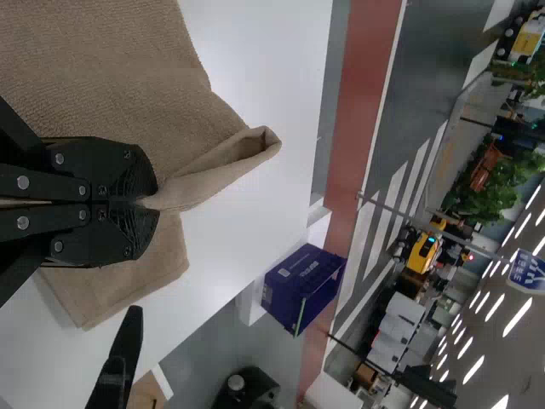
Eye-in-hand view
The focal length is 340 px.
Question: Let me know the depth of the spot at pixel [537, 250]. Roughly is fine.
Answer: The camera depth at the spot at pixel [537, 250] is 27 feet.

Question: Out of the spot at pixel [406, 155] and the spot at pixel [451, 169], which is closer in?
Answer: Of the spot at pixel [451, 169] and the spot at pixel [406, 155], the one nearer the lens is the spot at pixel [406, 155].

Question: How far are the spot at pixel [451, 169] and the spot at pixel [486, 118] from each other? Roughly is fine.
Answer: The estimated distance from the spot at pixel [486, 118] to the spot at pixel [451, 169] is 5 feet.

Question: How much deeper does the spot at pixel [482, 280] sit in the image than the spot at pixel [486, 118]? Roughly is fine.
Answer: Taking the spot at pixel [486, 118] as the reference, the spot at pixel [482, 280] is farther away by 10 feet.

Question: please estimate depth for the spot at pixel [413, 43]
Roughly is fine.
Answer: The camera is separated from the spot at pixel [413, 43] by 10 feet.

Question: Find the depth of the spot at pixel [194, 381]. Roughly is fine.
Answer: The depth of the spot at pixel [194, 381] is 8 feet.

